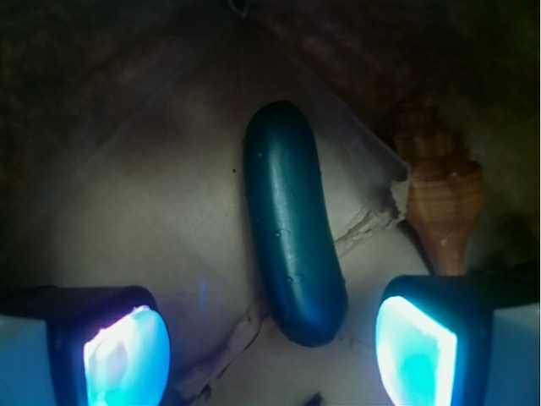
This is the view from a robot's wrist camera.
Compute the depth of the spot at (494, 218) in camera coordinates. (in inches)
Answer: About 4.1 inches from the camera.
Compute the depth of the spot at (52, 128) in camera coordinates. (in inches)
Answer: About 3.5 inches from the camera.
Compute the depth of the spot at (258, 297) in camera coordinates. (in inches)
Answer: About 3.9 inches from the camera.
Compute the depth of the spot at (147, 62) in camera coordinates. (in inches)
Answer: About 3.8 inches from the camera.
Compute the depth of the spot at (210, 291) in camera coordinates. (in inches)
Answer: About 3.9 inches from the camera.
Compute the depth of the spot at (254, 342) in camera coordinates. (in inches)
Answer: About 3.9 inches from the camera.
